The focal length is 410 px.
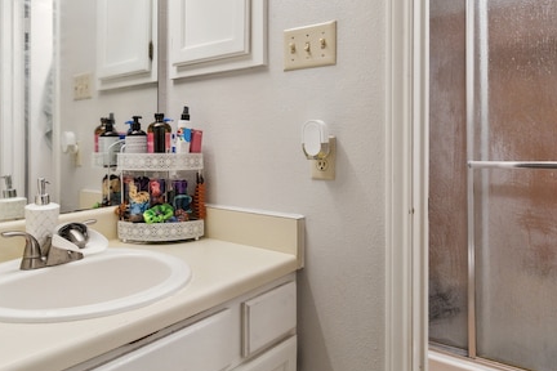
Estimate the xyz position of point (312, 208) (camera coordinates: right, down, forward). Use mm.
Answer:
(82, 56, 1051)

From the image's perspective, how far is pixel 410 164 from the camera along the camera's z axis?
928 mm

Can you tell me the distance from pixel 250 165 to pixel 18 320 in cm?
69

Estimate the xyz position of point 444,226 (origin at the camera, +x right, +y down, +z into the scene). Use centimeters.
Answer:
(75, 18, 200)

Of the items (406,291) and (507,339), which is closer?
(406,291)

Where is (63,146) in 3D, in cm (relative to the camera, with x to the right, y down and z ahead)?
(-62, -11, 111)

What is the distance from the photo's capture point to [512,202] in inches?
72.6

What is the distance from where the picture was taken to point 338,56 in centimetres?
100

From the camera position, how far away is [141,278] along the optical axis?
980 millimetres

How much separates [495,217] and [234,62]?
1.37 metres

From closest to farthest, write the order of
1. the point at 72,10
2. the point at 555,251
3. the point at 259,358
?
the point at 259,358 → the point at 72,10 → the point at 555,251

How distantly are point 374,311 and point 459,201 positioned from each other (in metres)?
1.15

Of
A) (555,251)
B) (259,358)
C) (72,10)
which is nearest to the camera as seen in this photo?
(259,358)

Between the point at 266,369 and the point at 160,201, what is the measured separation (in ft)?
1.72

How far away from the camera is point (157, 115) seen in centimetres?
118

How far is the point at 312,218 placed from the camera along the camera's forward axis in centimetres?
105

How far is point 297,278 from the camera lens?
3.55 feet

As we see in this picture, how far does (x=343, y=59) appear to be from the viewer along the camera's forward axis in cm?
99

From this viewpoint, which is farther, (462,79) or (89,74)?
(462,79)

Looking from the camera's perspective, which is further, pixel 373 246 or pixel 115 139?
pixel 115 139

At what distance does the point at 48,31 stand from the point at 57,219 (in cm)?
54

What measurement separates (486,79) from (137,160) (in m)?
1.53

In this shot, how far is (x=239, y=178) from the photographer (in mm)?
1166
